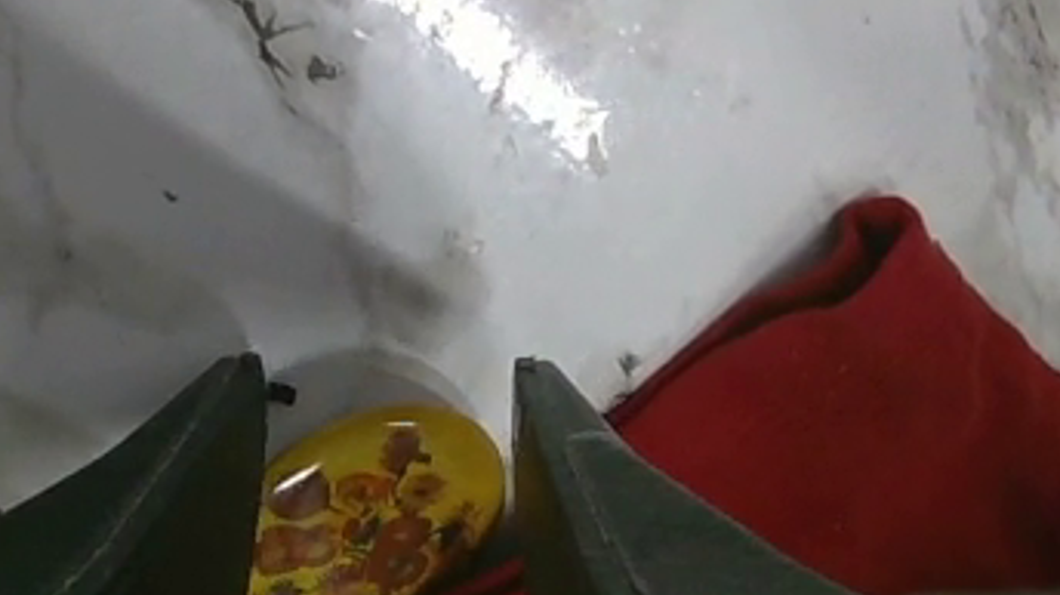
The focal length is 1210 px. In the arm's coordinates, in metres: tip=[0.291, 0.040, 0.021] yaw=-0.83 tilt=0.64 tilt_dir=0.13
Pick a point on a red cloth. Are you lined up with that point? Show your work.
Red cloth: pixel (861, 414)
Where the gripper would land, going straight down: (354, 354)
Offset right in the image ~ 0.084 m
Offset up in the image ~ -0.025 m
Image right, in the arm's axes = (cos(yaw), sin(yaw)) = (cos(-0.83), sin(-0.83)) = (0.675, -0.738)
Image up, in the arm's axes = (-sin(yaw), cos(yaw)) = (0.738, 0.675)
Move = offset right * image right + offset up * image up = 0.084 * (0.675, -0.738) + (-0.025) * (0.738, 0.675) = (0.038, -0.079) m
Target = tip + move = (0.291, 0.040) + (0.038, -0.079) = (0.329, -0.039) m
Distance to move = sqrt(0.038**2 + (-0.079)**2) = 0.088 m
Lined up (within 0.02 m)? 0.088 >= 0.02, so no
